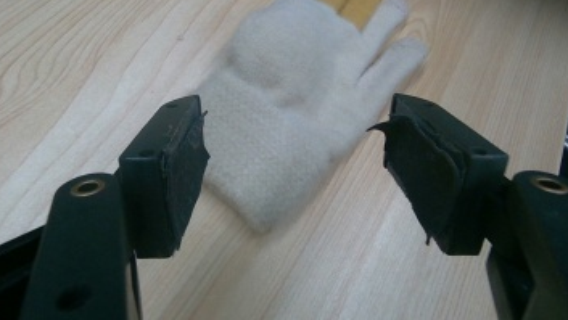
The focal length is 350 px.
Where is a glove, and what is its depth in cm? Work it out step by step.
Pixel: (296, 90)
Edges: (235, 33), (358, 139)
Apparent size = sqrt((358 - 235)^2 + (139 - 33)^2) = 162 px
True size ≈ 8.9 cm
Distance = focal length * true size / apparent size = 350 * 8.9 / 162 = 19.2 cm
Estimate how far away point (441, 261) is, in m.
0.172
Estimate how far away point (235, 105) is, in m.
0.173
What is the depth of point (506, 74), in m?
0.245
